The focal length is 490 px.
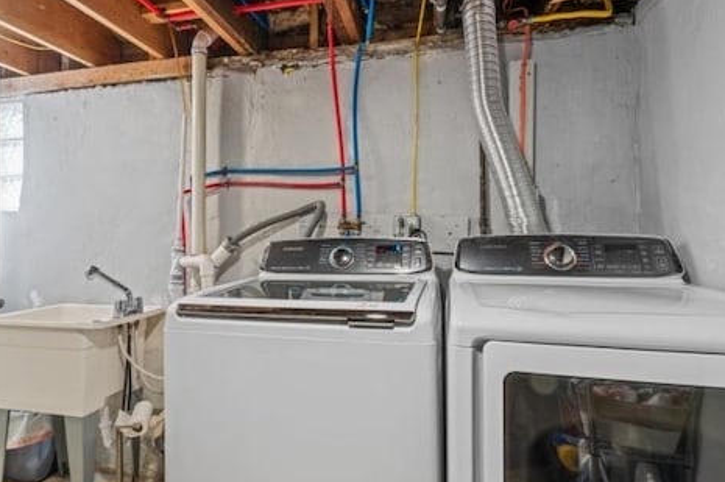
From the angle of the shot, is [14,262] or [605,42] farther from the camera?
[14,262]

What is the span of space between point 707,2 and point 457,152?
35.5 inches

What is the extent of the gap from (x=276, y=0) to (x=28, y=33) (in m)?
1.07

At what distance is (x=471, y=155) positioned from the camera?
6.87ft

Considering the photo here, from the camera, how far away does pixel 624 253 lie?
5.04 feet

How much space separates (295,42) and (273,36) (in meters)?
0.13

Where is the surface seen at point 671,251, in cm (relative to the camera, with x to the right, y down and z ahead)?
(91, 3, 155)

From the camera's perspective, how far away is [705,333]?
0.94 metres

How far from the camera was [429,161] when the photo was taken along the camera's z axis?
2.13 m

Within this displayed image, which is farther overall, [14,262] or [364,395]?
[14,262]

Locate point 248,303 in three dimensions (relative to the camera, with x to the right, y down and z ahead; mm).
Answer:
(-297, 161, 1237)

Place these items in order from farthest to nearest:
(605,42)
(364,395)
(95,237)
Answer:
(95,237), (605,42), (364,395)

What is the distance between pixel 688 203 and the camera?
1607 mm

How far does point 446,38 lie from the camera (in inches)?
82.5

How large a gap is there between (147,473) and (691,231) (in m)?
2.41

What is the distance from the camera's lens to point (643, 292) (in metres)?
1.37

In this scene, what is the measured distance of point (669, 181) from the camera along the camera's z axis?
1.73 m

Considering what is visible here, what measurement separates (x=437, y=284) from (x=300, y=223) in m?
0.86

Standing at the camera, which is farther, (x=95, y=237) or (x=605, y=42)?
(x=95, y=237)

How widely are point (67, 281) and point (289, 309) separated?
1.83 m

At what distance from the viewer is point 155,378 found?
2.10m

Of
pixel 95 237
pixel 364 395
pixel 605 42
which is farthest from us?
pixel 95 237

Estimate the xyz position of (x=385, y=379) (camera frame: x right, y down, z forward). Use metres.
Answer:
(0.05, 0.31, 1.10)
